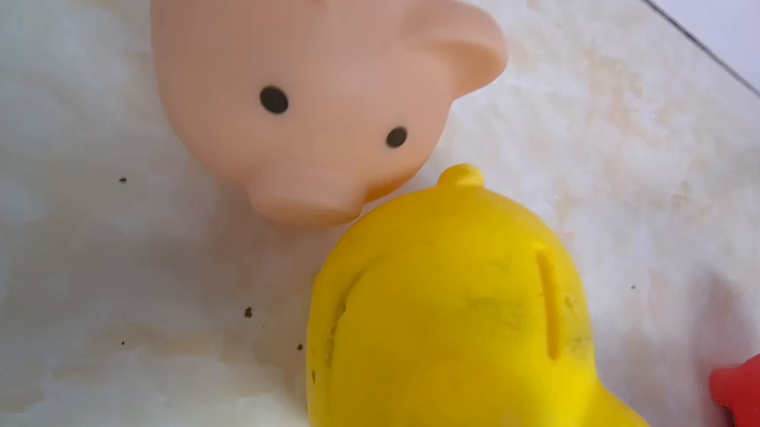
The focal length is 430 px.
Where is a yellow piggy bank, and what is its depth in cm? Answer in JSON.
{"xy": [463, 411], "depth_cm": 10.4}
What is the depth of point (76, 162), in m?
0.16
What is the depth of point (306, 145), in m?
0.13
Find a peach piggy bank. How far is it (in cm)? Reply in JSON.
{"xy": [321, 49], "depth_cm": 11.2}
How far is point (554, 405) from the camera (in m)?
0.11
